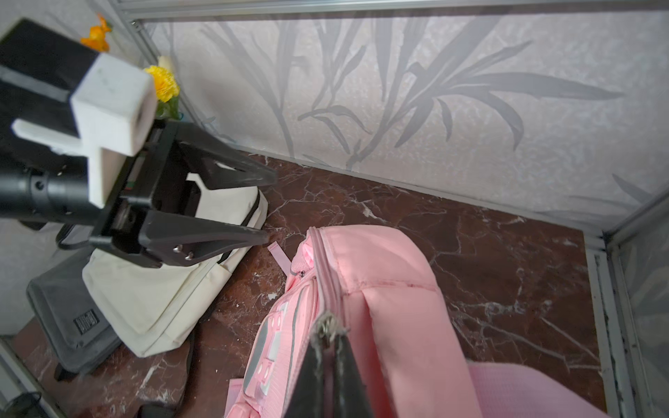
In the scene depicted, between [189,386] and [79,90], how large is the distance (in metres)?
0.52

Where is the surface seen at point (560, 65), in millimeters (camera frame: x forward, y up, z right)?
(358, 206, 357)

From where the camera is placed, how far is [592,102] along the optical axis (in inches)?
14.64

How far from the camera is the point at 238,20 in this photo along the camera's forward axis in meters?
0.53

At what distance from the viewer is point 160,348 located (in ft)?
1.47

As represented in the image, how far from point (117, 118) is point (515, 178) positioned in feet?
2.16

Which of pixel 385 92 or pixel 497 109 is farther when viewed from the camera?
pixel 385 92

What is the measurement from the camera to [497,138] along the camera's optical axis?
1.554ft

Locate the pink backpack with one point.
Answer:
[391,289]

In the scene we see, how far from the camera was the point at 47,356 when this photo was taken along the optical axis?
519 millimetres

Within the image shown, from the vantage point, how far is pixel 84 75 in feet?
0.32

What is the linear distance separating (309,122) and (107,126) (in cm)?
58.5

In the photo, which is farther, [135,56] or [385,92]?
[135,56]

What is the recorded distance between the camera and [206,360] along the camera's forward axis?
1.520 feet

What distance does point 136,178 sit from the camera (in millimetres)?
164

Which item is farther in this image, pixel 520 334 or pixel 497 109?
pixel 497 109

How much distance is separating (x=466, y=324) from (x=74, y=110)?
541mm

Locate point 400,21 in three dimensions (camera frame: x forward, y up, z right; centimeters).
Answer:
(40.3, 30.3, 12.7)
